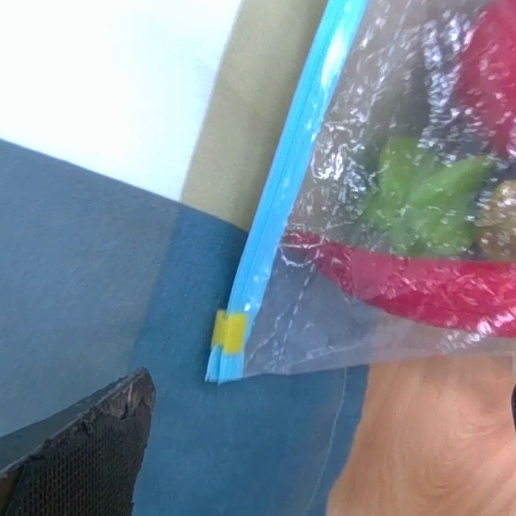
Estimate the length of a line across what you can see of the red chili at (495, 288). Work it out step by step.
True size ~ 2.6 cm
Endpoints: (492, 335), (498, 261)
Size in the image = sqrt((498 - 492)**2 + (335 - 261)**2) = 74 px
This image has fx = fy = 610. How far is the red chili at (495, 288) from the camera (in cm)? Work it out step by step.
Depth = focal length * true size / size in the image = 610 * 2.6 / 74 = 21.4 cm
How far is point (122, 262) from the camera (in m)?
0.204
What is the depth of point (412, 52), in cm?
23.4
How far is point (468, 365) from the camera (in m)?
0.352
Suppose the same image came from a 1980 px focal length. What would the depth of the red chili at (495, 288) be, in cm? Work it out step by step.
Depth = focal length * true size / size in the image = 1980 * 2.6 / 74 = 69.6 cm
